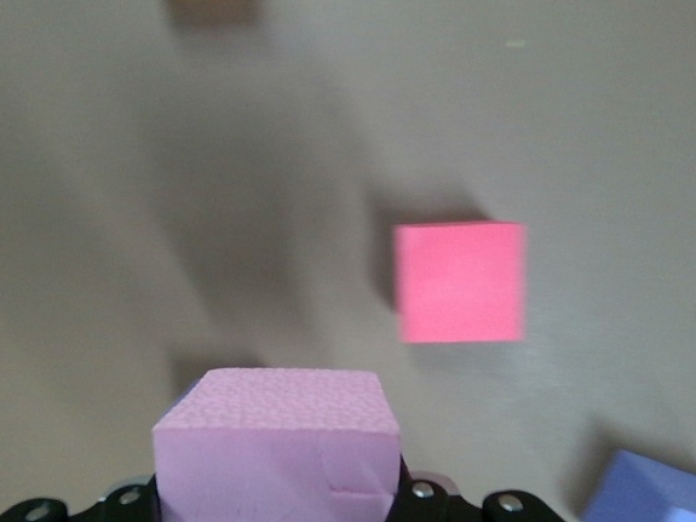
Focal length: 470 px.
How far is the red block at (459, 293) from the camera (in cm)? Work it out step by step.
Physical size ≈ 6.0 cm
Edge pixels: (459, 223), (459, 342)
Size in pixels = 342 − 223 = 119 px
Depth = focal length × physical size / size in pixels = 470 × 6.0 / 119 = 23.7 cm
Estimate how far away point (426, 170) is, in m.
0.28
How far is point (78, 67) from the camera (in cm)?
30.2
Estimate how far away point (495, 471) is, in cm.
30.8
